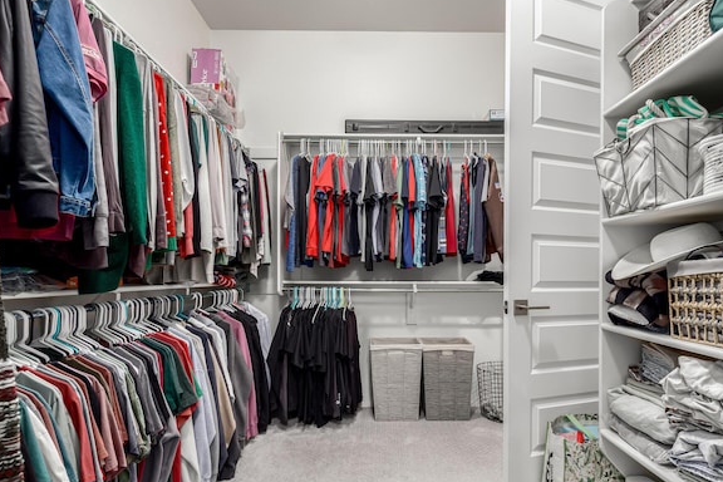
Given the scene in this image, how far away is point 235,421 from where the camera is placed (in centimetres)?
212

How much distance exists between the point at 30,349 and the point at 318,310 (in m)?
1.70

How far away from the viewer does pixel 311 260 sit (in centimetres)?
290

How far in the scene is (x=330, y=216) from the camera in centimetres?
283

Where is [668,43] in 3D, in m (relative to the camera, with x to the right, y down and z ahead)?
(0.88, -0.57, 1.16)

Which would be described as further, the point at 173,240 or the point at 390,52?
the point at 390,52

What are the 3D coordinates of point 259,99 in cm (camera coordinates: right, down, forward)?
(-81, -112, 332)

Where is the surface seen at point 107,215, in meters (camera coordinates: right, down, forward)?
(-0.70, -0.07, 1.16)

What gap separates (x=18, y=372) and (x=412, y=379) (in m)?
2.19

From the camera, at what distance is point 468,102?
10.7 ft

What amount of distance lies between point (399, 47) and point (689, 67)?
2533 mm

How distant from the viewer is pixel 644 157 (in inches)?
43.7

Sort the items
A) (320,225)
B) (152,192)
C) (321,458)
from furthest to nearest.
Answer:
(320,225)
(321,458)
(152,192)

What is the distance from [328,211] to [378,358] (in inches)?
42.2

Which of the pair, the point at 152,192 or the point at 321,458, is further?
the point at 321,458

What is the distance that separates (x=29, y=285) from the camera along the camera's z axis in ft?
4.29

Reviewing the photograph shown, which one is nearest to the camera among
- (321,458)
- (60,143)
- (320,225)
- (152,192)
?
(60,143)

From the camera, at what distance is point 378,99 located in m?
3.28

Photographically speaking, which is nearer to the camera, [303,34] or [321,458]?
[321,458]

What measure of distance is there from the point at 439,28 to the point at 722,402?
3.07 meters

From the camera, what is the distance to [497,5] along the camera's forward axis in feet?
9.51

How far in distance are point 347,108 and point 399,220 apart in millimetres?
1062

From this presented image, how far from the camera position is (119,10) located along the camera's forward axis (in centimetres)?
214
